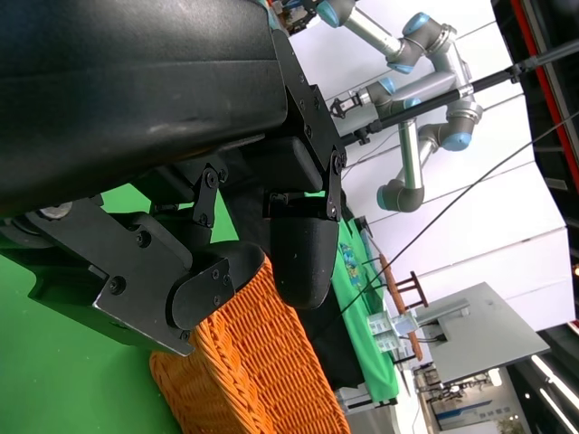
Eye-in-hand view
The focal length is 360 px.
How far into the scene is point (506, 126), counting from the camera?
Approx. 175.7 centimetres
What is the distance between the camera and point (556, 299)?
Approx. 199.9 centimetres
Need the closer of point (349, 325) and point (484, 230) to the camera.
Point (349, 325)
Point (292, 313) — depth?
Approx. 43.5 centimetres
